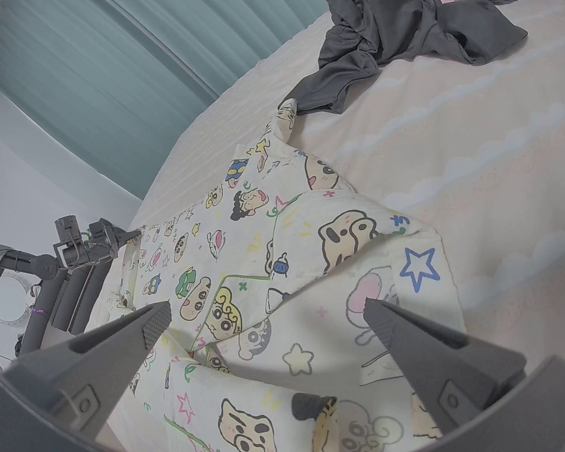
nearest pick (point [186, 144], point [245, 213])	point [245, 213]
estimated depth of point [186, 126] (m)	1.455
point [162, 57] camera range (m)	0.982
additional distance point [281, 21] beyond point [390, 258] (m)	0.755
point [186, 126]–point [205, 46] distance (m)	0.673
